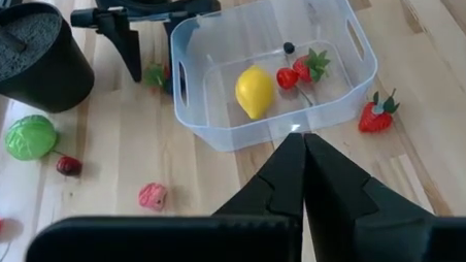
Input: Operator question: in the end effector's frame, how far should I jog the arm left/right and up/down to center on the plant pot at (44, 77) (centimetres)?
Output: Aligning the claw with the plant pot at (44, 77) in the gripper frame takes 27.5 centimetres left and 5.6 centimetres down.
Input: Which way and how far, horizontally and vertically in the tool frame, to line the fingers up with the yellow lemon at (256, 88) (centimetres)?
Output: It's 3.4 centimetres left and 6.2 centimetres down in the gripper's frame.
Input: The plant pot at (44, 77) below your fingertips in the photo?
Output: No.
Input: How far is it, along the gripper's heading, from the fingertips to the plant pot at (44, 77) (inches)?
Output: Approx. 10.2 inches.
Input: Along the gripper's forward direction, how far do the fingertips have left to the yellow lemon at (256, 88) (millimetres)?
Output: Around 241 millimetres to go.
